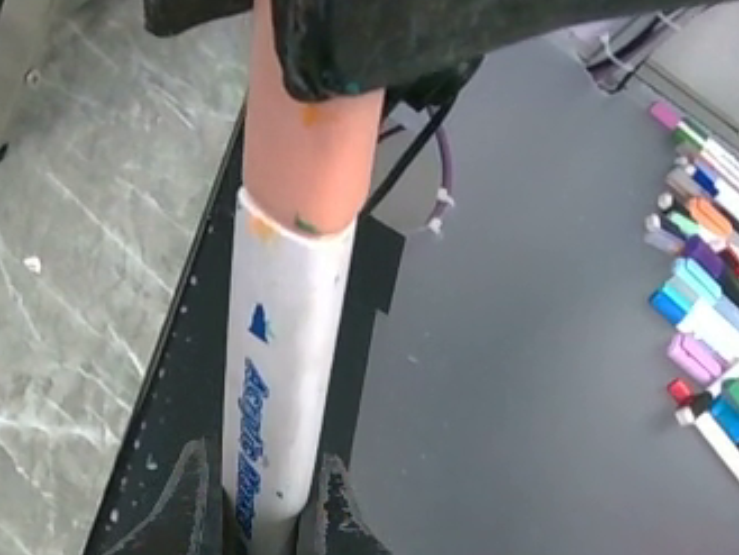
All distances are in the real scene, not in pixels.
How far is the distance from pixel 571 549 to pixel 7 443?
0.34 m

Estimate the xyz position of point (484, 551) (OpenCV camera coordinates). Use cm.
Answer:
(6.6, 15.8, 49.9)

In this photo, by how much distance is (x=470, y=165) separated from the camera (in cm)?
66.6

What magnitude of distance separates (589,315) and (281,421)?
581mm

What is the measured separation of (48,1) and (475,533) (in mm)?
353

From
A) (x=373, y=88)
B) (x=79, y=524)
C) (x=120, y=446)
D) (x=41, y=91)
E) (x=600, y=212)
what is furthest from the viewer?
(x=600, y=212)

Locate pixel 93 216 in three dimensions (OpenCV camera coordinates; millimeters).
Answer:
(-149, -32, 469)

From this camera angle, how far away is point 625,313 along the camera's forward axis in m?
0.68

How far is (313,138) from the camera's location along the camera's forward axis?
0.252ft

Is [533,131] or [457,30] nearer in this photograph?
[457,30]

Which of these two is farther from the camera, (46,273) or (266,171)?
(46,273)

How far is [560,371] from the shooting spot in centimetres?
61.0

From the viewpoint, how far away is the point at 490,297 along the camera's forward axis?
60.6 centimetres

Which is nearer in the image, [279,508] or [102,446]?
[279,508]

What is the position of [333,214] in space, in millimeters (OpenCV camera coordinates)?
(-3, -6, 83)

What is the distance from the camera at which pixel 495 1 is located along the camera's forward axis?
0.07 metres

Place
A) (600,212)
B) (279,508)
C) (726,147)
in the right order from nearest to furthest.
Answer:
(279,508)
(600,212)
(726,147)

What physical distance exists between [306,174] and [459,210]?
559 mm

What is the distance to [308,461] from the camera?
11.1cm

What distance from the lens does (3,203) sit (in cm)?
44.3

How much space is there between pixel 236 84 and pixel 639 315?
35.2 cm

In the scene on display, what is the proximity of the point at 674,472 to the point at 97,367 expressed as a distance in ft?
1.36

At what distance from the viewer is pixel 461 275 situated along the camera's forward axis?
0.60 meters
